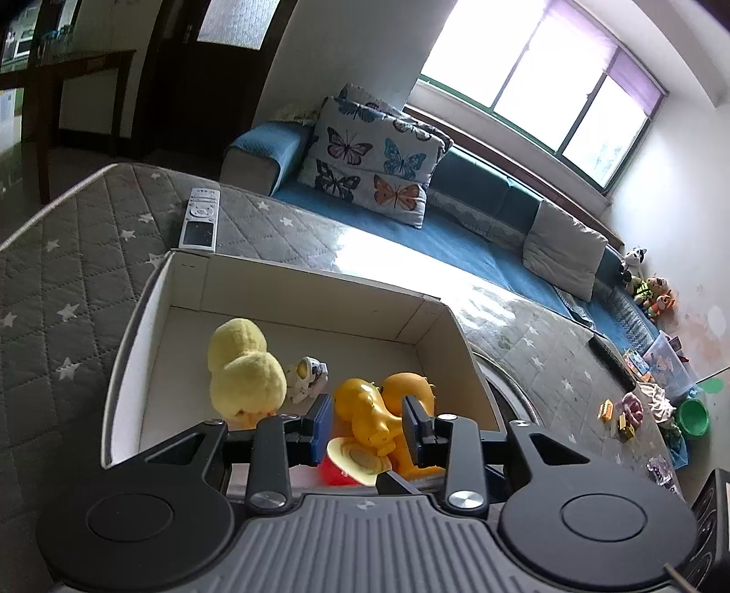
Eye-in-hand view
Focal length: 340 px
Operator: Guess how far the butterfly cushion located at (374, 160) is from the lens.
1: 2.03 m 2: 1.40 m 3: 0.96 m
Robot: 2
Operator: I'd like to know the distance between the white remote located at (201, 219) and the small white patterned toy located at (310, 377).
1: 0.27 m 2: 0.05 m 3: 0.09 m 4: 0.16 m
Robot: 1
Operator: Give me the depth of the open cream cardboard box located at (320, 283).
1: 0.30 m 2: 0.56 m
Robot: 1
Operator: Which is further off, the small white patterned toy located at (310, 377) or the surface at (211, 149)?
1: the small white patterned toy located at (310, 377) 2: the surface at (211, 149)
Robot: 2
Operator: Please tell me the depth of the surface at (451, 155) as seen from the camera.
1: 0.84 m 2: 1.62 m 3: 3.12 m 4: 0.43 m
Robot: 2
Operator: Tell me which of the surface at (651, 227) and the orange-yellow rubber duck toy located at (379, 406) sits nearer to the lens.
1: the orange-yellow rubber duck toy located at (379, 406) 2: the surface at (651, 227)
Robot: 1
Operator: Estimate the camera's range to the yellow plush duck located at (247, 374).
1: 0.38 m 2: 0.21 m 3: 0.11 m 4: 0.70 m
Robot: 2
